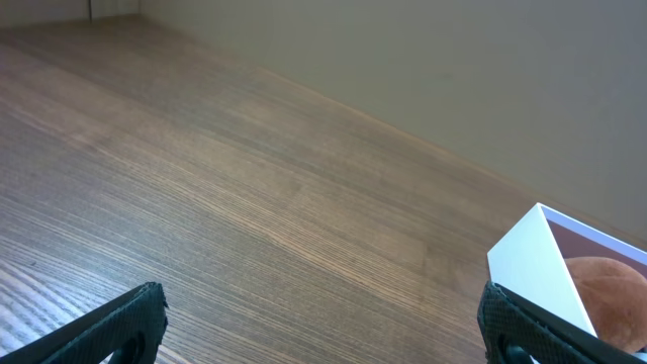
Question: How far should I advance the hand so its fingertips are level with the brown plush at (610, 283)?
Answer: 16 cm

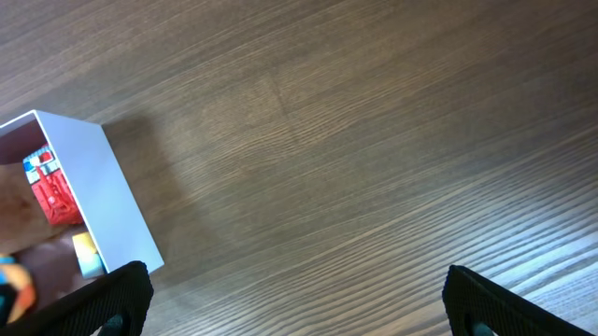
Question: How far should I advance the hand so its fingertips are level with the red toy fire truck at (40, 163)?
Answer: 20 cm

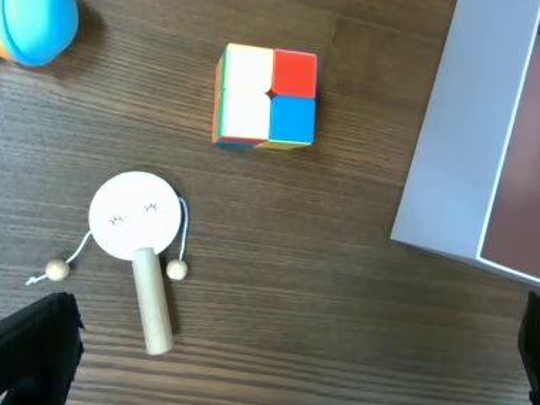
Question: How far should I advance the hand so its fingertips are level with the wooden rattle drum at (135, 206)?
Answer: 15 cm

